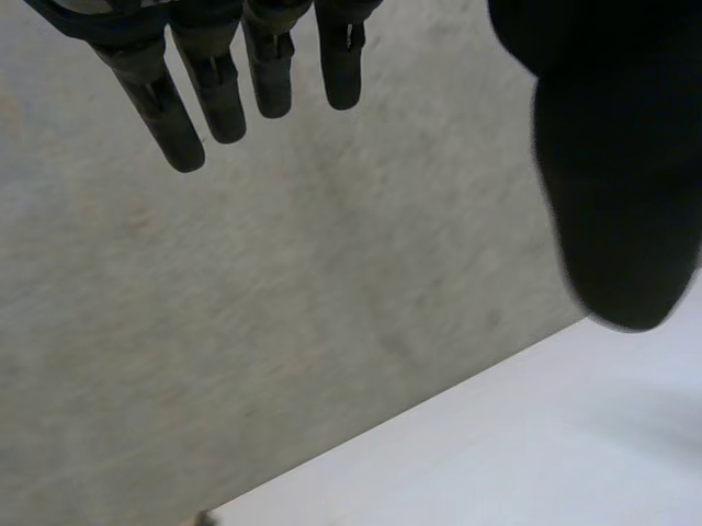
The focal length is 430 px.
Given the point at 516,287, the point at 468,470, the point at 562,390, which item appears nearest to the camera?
the point at 468,470

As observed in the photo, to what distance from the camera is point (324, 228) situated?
63.9 cm

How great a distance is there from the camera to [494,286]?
2.325 feet

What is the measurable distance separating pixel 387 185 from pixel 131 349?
0.431 metres

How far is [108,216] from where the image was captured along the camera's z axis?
1.851ft

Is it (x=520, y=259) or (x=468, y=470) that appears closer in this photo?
(x=468, y=470)

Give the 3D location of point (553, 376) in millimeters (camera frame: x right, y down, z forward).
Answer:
(263, 144, 561)

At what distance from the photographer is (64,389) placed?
0.545 m

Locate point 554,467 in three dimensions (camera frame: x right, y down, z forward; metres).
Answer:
(0.185, 0.184, 0.391)

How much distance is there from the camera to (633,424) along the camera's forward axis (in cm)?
40.4

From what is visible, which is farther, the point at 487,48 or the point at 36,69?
the point at 487,48

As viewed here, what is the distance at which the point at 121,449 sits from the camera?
0.559 metres

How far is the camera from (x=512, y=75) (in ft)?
2.398

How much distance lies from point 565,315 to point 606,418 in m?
0.336

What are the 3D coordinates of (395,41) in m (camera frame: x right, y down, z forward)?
(0.069, -0.358, 0.678)

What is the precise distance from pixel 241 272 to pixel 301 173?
168mm

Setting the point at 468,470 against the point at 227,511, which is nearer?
the point at 468,470

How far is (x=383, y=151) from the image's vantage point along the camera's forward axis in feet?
2.187

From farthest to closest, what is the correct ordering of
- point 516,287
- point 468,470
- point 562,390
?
point 516,287
point 562,390
point 468,470

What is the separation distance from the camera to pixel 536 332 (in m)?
0.723

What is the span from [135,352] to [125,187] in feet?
0.720

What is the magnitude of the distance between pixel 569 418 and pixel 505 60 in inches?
22.85

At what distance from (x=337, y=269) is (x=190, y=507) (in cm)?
38.4
